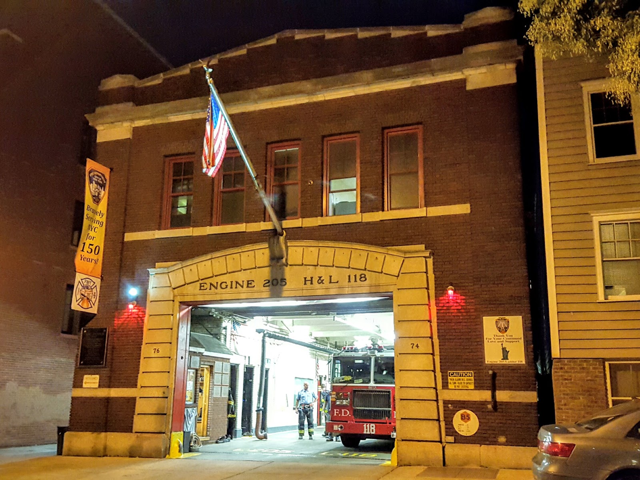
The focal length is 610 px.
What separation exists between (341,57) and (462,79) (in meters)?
3.13

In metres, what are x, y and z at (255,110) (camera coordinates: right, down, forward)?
(-1.66, -3.31, 15.52)

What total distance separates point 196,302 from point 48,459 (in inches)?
193

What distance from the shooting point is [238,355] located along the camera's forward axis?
2027 centimetres

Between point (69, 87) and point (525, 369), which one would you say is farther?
point (69, 87)

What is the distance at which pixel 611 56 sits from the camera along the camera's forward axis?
10.6 m

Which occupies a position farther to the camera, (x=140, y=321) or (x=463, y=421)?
(x=140, y=321)

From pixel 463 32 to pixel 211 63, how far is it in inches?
263

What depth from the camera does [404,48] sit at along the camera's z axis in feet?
47.8

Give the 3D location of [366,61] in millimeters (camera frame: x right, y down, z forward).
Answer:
(1136, -4354, 14805)

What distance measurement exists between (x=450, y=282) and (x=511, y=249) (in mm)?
1418

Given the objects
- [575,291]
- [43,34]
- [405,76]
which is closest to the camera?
[575,291]

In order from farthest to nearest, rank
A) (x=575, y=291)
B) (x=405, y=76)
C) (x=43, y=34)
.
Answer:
(x=43, y=34), (x=405, y=76), (x=575, y=291)

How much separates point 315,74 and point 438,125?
349 cm

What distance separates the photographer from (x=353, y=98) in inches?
578

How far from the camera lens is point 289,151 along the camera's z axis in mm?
15250

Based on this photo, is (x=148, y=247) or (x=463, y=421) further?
(x=148, y=247)

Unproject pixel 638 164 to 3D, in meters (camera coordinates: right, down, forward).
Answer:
(6.21, -1.47, 11.84)

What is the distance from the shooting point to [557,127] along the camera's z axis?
12.4 meters

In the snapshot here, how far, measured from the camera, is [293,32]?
615 inches

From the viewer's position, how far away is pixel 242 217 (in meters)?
15.2

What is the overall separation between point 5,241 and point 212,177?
7.91 m

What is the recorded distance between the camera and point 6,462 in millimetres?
13945
